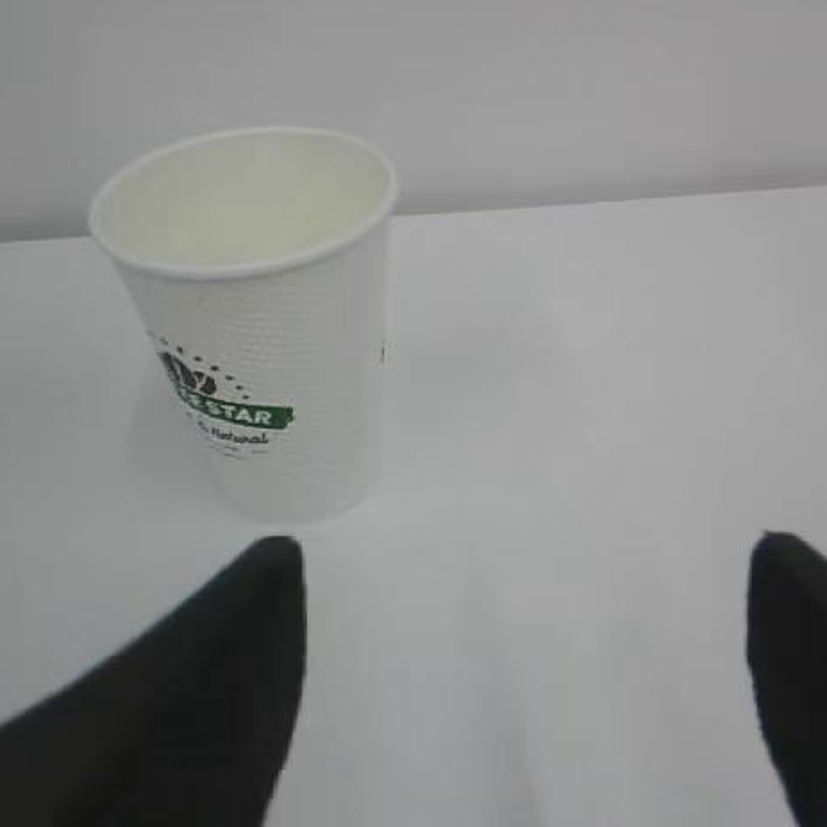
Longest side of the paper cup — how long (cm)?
12 centimeters.

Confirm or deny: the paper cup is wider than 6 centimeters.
Yep.

